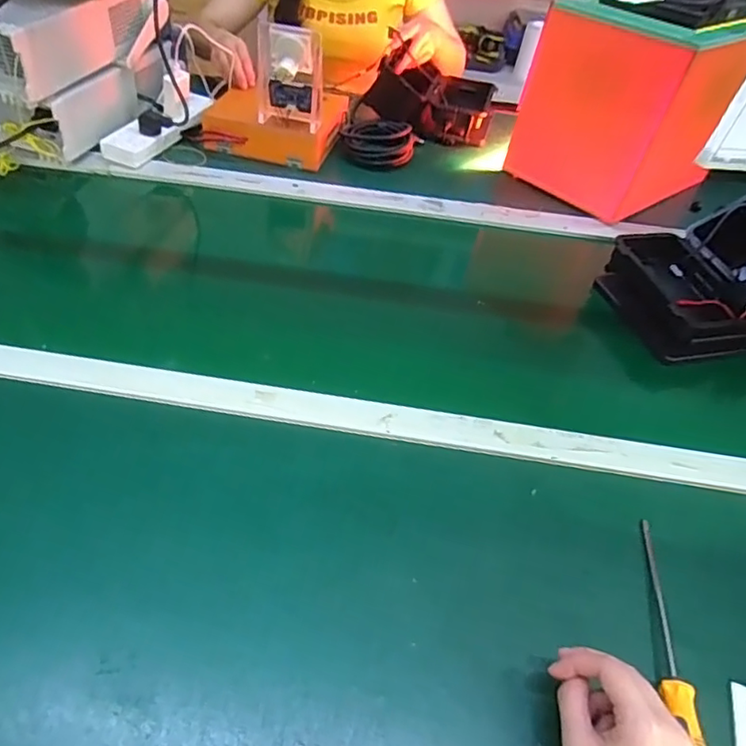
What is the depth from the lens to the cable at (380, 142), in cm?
98.3
